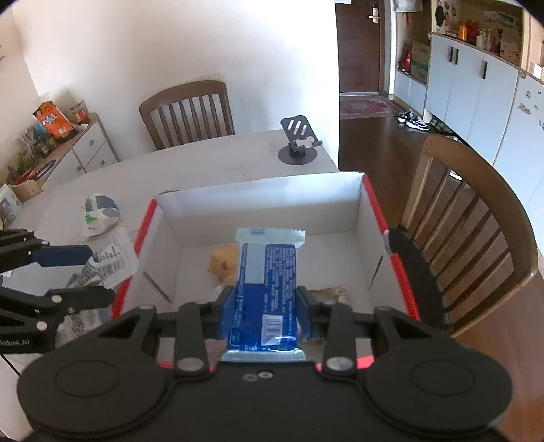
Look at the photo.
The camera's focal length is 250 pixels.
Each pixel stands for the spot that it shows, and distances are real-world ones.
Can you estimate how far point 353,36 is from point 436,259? 268.1cm
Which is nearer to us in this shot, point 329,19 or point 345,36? point 329,19
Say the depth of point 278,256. 15.7cm
